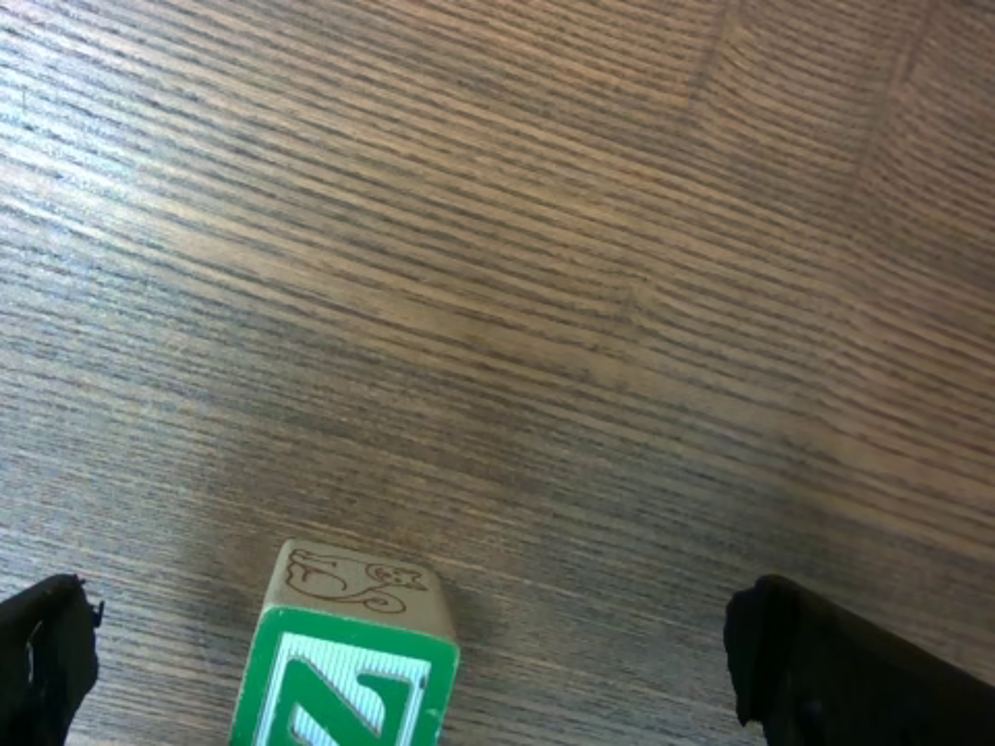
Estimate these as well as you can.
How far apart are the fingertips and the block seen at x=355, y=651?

11 millimeters

